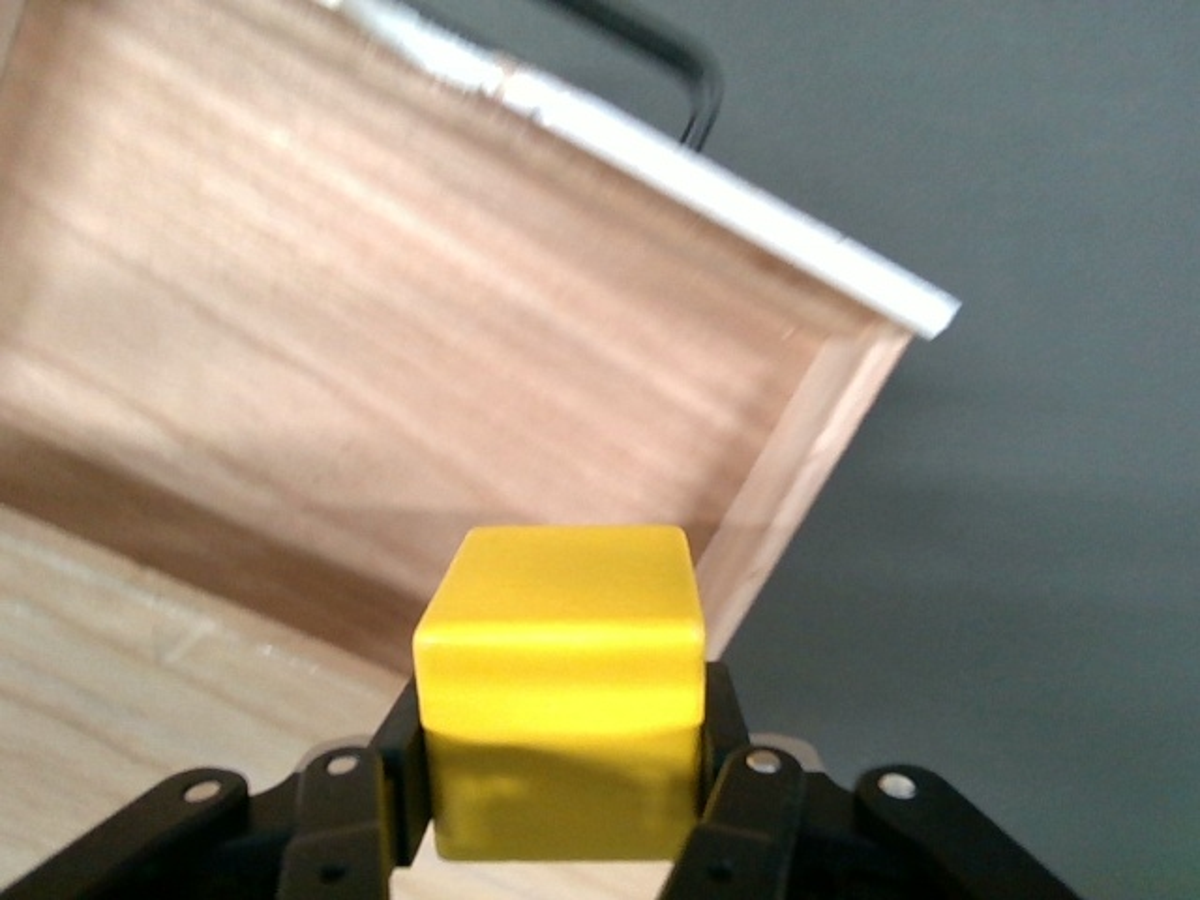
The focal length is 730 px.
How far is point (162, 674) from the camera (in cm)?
26.5
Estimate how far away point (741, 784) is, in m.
0.11
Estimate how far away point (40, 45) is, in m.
0.25
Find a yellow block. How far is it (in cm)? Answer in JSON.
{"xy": [559, 638], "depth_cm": 12.3}
